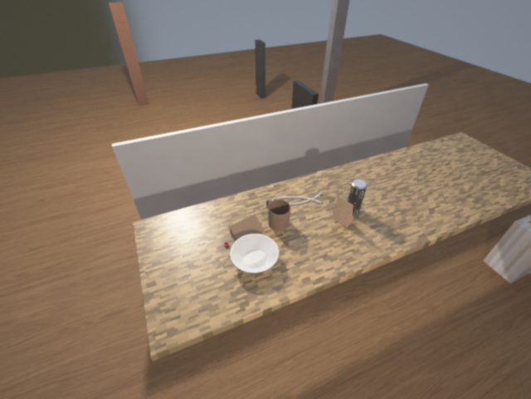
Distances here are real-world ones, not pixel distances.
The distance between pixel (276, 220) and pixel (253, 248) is 4.9 inches.
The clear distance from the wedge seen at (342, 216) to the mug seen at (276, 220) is 6.4 inches.
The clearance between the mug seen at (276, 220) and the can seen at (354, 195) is 8.8 inches.
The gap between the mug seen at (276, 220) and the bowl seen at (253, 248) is 2.6 inches.
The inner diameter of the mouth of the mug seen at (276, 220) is 3.0 inches.
